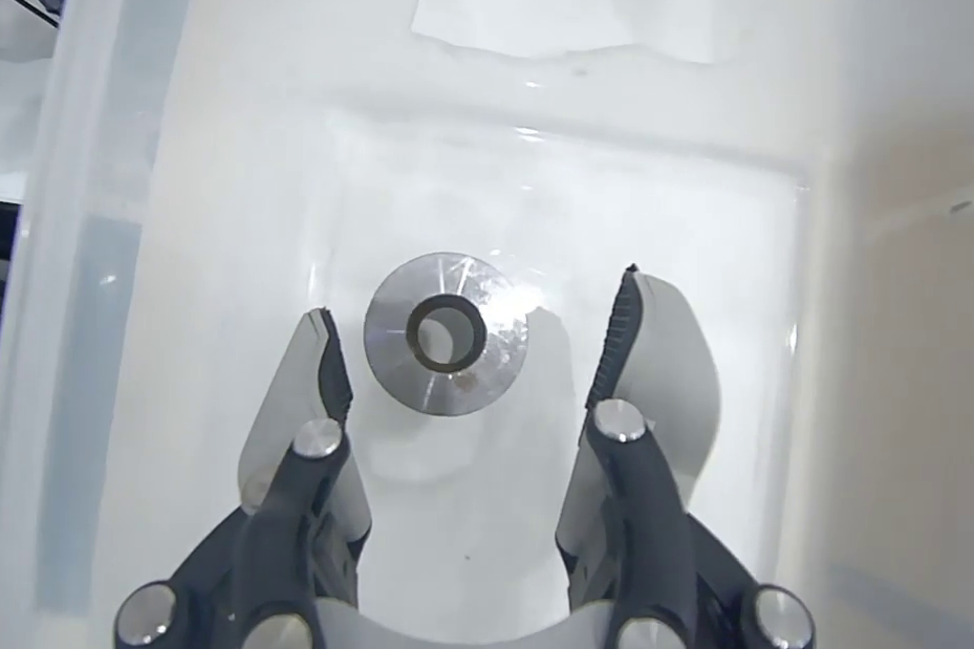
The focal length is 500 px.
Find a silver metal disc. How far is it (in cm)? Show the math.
Location: (448, 350)
Opposite edges: (363, 327), (527, 341)
Size in pixels = √((527 − 363)² + (341 − 327)²) = 165 px
Real size ≈ 3.8 cm
Depth = focal length × real size ÷ size in pixels = 500 × 3.8 ÷ 165 = 11.5 cm
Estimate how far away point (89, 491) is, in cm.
7.4
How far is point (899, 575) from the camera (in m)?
0.124
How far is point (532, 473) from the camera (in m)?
0.166
